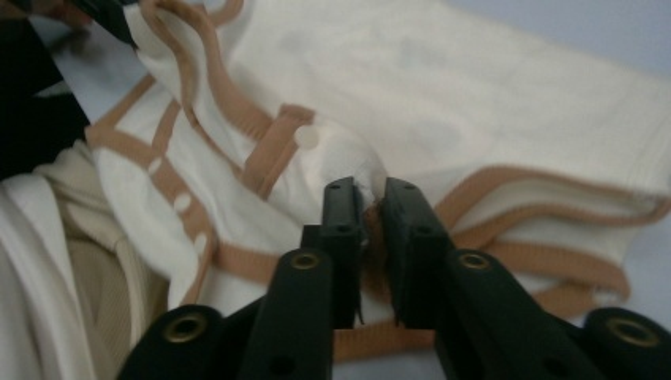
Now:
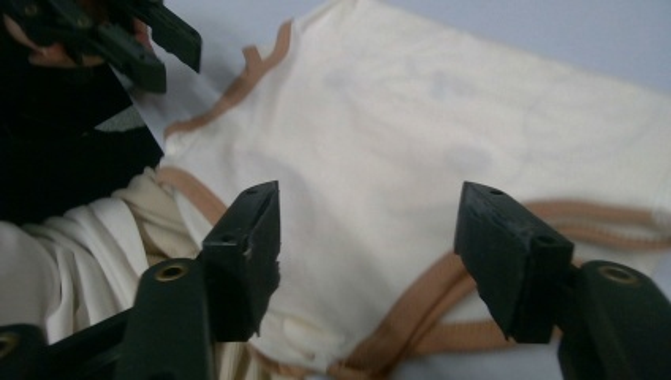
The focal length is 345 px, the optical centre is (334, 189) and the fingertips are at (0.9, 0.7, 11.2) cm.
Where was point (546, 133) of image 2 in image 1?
[518, 108]
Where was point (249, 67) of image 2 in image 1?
[198, 23]
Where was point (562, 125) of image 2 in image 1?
[535, 101]
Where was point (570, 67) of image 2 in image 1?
[543, 39]
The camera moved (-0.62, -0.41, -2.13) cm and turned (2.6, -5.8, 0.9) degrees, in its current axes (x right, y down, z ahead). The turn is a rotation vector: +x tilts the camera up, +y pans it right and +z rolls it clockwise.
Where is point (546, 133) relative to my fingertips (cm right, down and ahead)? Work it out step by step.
In image 1: (518, 108)
Lens distortion: small
Corrected for the turn = (518, 108) rotated by (-2.6, 5.8, -0.9) degrees = (562, 117)
Parallax in x = 562 − 546 = 16 px
Pixels from centre = 562 − 334 = 228 px
Depth = (focal length × move right − pixels from centre × move ahead) ÷ parallax = (345 × (-0.62) − 228 × (-2.13)) ÷ 16 = (-213.9 − (-485.64)) ÷ 16 = 271.74 ÷ 16 = 17.0 cm
Right of the camera = (x − centre x) × depth ÷ focal length = (546 − 334) × 17.0 ÷ 345 = 10.4 cm
Down from the camera = (y − centre y) × depth ÷ focal length = (133 − 189) × 17.0 ÷ 345 = -2.8 cm
From the fingertips = (right, down, depth) − fingertips = (10.4, -2.8, 17.0) − (0.9, 0.7, 11.2) = (9.5, -3.5, 5.8) cm
Between the fingers? no
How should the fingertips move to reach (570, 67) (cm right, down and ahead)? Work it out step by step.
In image 1: (543, 39)
Lens distortion: small
Corrected for the turn = (543, 39) rotated by (-2.6, 5.8, -0.9) degrees = (587, 44)
Parallax in y = 44 − 67 = -23 px
Pixels from centre = 44 − 189 = -145 px
Depth = (focal length × move down − pixels from centre × move ahead) ÷ parallax = (345 × (-0.41) − (-145) × (-2.13)) ÷ (-23) = (-141.45 − 308.85) ÷ (-23) = -450.3 ÷ (-23) = 19.6 cm
Right of the camera = (x − centre x) × depth ÷ focal length = (570 − 334) × 19.6 ÷ 345 = 13.4 cm
Down from the camera = (y − centre y) × depth ÷ focal length = (67 − 189) × 19.6 ÷ 345 = -6.9 cm
From the fingertips = (right, down, depth) − fingertips = (13.4, -6.9, 19.6) − (0.9, 0.7, 11.2) = (12.5, -7.6, 8.4) cm
Between the fingers? no
